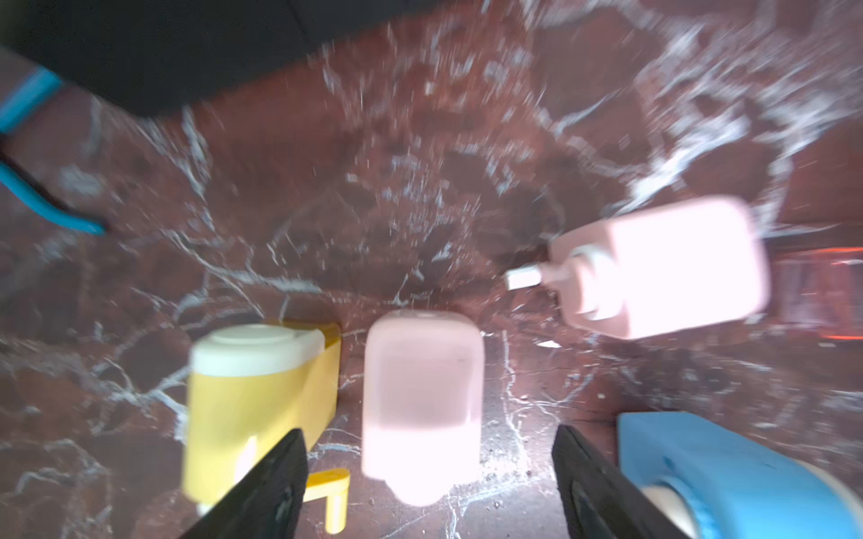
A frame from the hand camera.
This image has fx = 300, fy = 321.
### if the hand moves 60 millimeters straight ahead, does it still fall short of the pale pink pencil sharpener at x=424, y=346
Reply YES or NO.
NO

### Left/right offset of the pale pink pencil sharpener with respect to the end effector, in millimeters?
left by 3

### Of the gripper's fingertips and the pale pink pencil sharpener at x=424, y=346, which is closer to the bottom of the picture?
the gripper's fingertips

